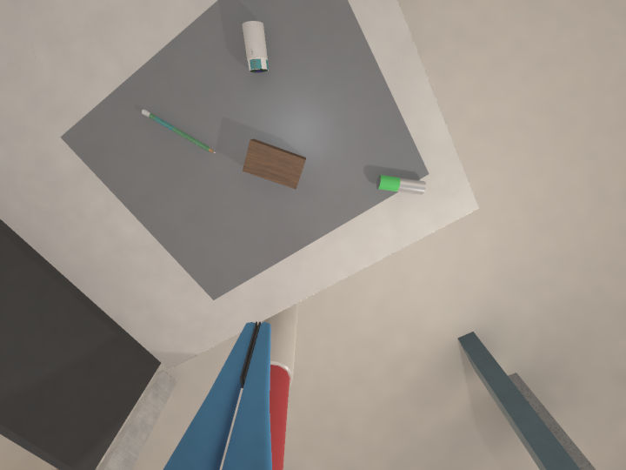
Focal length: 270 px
1. From the camera, how far is the block at [273, 164]? (in cm)
38.8
2. How distant is the battery at [401, 184] from the pencil at [176, 130]? (in cm)
33.5
3. how about the battery at [401, 184], is it farther than 20 centimeters from the camera
yes
4. Estimate the camera's range to the point at [155, 444]. (in cm)
167.0
